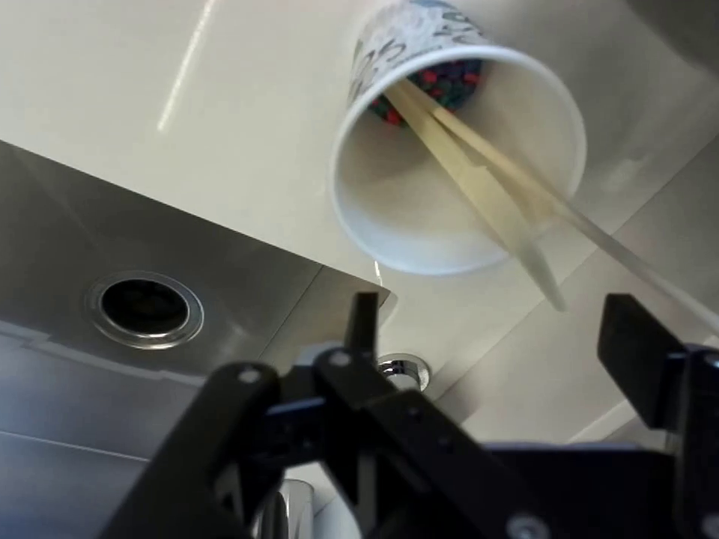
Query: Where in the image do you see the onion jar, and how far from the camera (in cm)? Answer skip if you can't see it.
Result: skip
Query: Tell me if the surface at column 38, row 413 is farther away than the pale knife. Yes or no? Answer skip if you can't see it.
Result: Yes.
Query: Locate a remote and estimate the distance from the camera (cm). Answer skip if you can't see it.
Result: skip
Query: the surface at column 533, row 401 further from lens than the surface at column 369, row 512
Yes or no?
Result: Yes.
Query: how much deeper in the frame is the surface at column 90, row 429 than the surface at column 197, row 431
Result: 64.4 centimetres.
